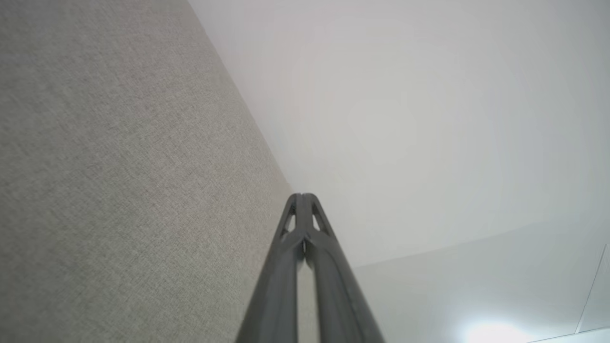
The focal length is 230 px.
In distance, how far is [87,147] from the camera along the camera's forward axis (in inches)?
5.85

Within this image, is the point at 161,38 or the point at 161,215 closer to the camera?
the point at 161,215

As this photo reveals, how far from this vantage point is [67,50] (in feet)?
0.503

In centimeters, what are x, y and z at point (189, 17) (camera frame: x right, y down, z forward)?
(-16.1, -20.3, 32.2)

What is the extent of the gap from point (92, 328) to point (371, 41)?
0.574 metres

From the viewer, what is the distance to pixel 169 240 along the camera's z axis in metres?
0.180

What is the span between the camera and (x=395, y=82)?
1.734 ft

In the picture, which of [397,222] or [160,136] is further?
[397,222]

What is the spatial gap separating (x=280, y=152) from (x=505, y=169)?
585 millimetres

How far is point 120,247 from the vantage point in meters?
0.149

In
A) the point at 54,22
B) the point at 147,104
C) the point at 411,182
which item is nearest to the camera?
the point at 54,22

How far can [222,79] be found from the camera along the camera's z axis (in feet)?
1.090

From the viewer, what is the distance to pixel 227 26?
516 mm

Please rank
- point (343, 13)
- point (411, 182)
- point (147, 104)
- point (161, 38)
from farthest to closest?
point (411, 182) → point (343, 13) → point (161, 38) → point (147, 104)

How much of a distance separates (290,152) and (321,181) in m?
0.130

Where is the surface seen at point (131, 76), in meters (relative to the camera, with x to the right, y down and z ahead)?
(-0.148, -0.074, 0.196)

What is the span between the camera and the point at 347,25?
1.609 ft

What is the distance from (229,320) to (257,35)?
0.531 m

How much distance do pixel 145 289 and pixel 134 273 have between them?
0.045ft

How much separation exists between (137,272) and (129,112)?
121mm

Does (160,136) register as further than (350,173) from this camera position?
No

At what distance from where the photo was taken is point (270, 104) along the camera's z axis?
1.974 ft

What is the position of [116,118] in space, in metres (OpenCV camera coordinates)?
(-0.141, -0.033, 0.172)
